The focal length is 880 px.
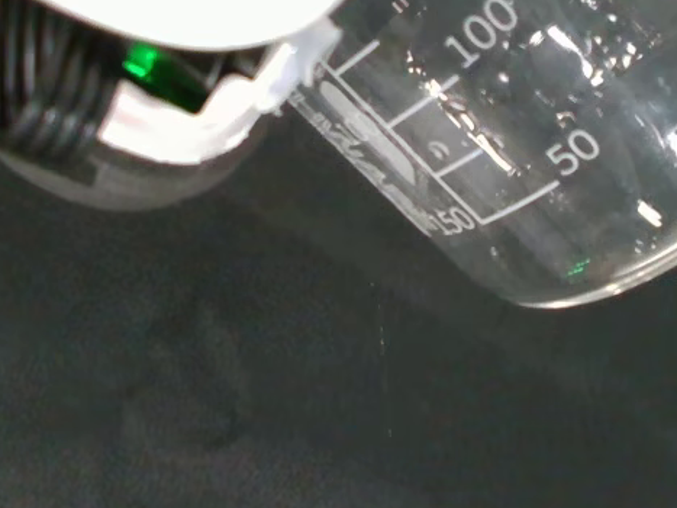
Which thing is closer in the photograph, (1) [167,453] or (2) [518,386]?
(1) [167,453]

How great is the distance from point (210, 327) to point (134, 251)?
3.4cm

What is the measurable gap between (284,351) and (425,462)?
0.07 metres

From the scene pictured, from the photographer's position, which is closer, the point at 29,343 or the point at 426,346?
the point at 29,343

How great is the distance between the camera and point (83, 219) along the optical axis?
261 mm

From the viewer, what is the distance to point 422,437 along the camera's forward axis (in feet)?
1.01

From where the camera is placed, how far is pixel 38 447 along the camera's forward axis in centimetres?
25.6

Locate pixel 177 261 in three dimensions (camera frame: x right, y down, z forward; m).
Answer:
(-0.050, 0.002, 0.273)

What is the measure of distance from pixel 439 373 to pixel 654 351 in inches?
3.88

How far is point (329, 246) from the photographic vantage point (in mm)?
294

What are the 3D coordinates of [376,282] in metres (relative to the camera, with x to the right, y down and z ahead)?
(0.013, 0.010, 0.302)

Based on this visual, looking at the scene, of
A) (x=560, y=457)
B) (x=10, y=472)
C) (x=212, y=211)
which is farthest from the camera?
(x=560, y=457)

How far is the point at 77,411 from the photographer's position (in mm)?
260

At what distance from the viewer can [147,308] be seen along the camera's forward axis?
26.9cm

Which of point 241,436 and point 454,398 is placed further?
point 454,398

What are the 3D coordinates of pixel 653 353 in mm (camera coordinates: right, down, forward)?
(124, 39, 353)

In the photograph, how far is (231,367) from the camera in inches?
11.03

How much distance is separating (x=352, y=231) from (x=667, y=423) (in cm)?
15.8

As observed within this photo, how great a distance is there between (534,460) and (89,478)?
160 mm

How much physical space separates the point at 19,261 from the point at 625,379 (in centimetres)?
22.8

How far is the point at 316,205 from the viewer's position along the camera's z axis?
0.29 metres

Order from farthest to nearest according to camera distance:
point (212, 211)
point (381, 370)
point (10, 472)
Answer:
point (381, 370) > point (212, 211) > point (10, 472)

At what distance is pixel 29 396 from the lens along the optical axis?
255mm
